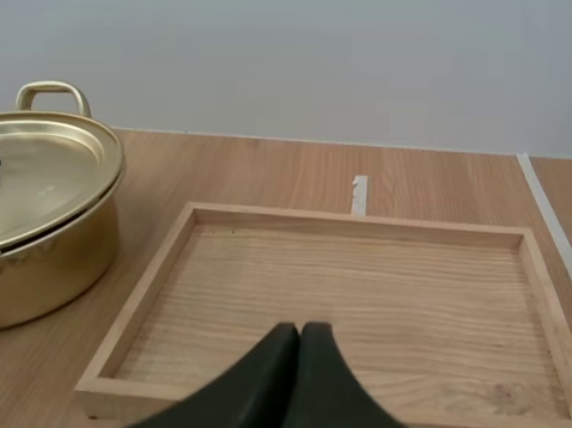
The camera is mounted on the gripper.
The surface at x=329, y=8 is 13 cm above the table.
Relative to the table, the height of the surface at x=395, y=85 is 7 cm.
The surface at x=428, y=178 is 0 cm above the table.
